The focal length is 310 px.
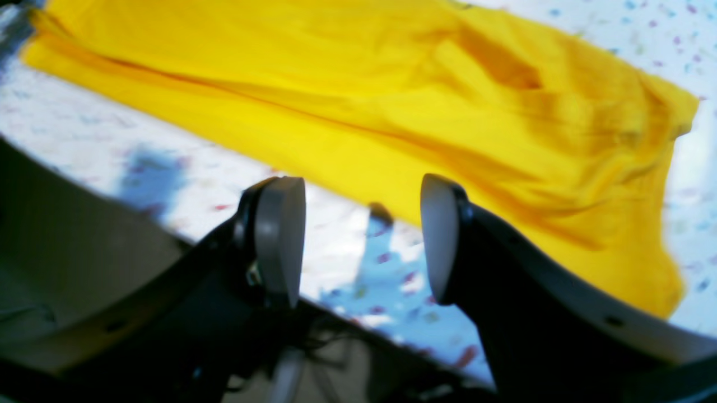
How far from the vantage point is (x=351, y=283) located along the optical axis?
0.256 meters

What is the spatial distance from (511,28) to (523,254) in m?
0.266

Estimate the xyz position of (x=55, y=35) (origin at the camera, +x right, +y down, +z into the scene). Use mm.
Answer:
(-330, -181, 327)

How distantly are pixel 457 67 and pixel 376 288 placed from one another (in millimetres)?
202

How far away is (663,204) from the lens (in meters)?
0.250

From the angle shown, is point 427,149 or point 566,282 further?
point 427,149

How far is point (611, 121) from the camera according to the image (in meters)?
0.240

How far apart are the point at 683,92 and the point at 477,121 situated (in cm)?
17.4

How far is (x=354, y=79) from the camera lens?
28.6 centimetres

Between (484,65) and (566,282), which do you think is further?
(484,65)

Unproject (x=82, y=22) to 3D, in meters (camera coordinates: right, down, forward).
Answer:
(-0.299, -0.194, 0.326)

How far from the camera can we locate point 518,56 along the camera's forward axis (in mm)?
253

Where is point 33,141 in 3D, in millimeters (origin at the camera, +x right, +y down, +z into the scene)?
(-330, -61, 305)

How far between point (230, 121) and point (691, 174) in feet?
1.330

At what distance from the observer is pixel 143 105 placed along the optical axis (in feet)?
0.991

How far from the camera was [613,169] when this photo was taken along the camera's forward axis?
23.7cm

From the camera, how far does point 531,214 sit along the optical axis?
0.795 ft

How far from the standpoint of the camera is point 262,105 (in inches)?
11.45

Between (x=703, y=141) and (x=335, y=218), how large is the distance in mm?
317

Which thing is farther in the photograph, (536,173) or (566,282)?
(536,173)

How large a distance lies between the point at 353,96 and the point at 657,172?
0.262 metres
